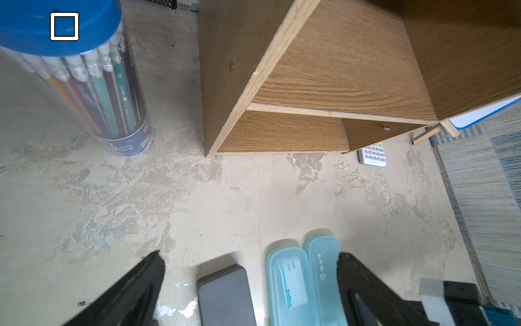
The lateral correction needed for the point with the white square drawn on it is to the left.
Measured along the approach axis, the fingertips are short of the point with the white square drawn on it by 42 mm.
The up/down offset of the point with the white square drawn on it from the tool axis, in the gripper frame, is 102 mm up.
